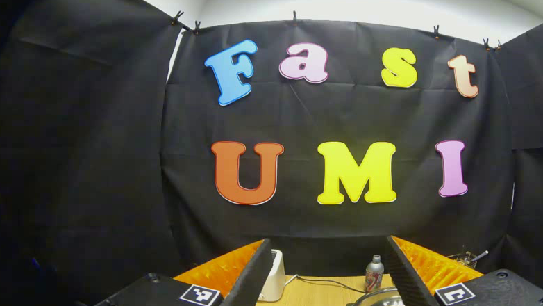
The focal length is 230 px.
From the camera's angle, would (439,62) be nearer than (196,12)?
Yes

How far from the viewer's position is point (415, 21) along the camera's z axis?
872mm

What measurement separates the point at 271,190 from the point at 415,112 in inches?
29.22

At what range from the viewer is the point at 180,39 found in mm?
1051

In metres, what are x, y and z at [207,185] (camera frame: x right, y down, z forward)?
(-0.283, 0.155, 0.927)

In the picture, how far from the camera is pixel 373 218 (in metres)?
0.801

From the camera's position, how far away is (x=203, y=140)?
956mm

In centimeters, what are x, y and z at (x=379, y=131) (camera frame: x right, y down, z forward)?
(44.8, -10.5, 84.5)

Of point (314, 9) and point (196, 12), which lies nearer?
point (314, 9)

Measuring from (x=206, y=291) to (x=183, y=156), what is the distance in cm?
96.2

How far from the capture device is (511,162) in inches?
22.17

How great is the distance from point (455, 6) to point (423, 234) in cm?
171.1

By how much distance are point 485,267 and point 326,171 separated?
968 millimetres

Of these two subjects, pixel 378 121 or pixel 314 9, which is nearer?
pixel 378 121

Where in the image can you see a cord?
(346,286)

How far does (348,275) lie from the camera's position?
0.785m

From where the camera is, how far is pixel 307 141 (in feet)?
2.910

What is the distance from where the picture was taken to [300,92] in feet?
3.007

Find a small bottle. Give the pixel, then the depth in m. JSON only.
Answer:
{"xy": [373, 272], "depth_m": 0.553}
